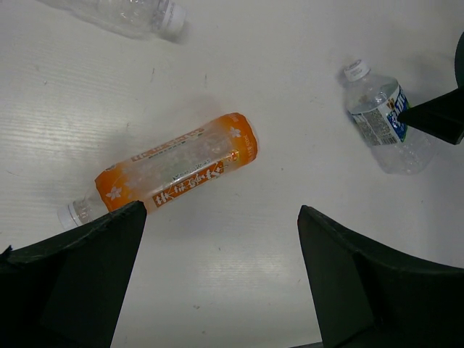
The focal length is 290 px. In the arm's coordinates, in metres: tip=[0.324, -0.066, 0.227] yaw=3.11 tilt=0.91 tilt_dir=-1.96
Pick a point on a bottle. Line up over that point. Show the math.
Bottle: at (403, 150)
Where the gripper would land: (167, 186)
Gap right in the picture: about 0.377 m
Gap up in the picture: about 0.043 m
Picture right, in the arm's axes = (cos(yaw), sin(yaw)) = (cos(3.11), sin(3.11)) = (-1.000, 0.032)
Picture up, in the arm's axes = (-sin(yaw), cos(yaw)) = (-0.032, -1.000)
Move = gap right * picture right + gap up * picture up = 0.377 * (-1.000, 0.032) + 0.043 * (-0.032, -1.000) = (-0.378, -0.031) m
New position = tip + move = (0.324, -0.066) + (-0.378, -0.031) = (-0.054, -0.097) m
Distance to move = sqrt((-0.378)^2 + (-0.031)^2) = 0.379 m
Lined up before the move (within 0.02 m)? 0.379 >= 0.02, so no
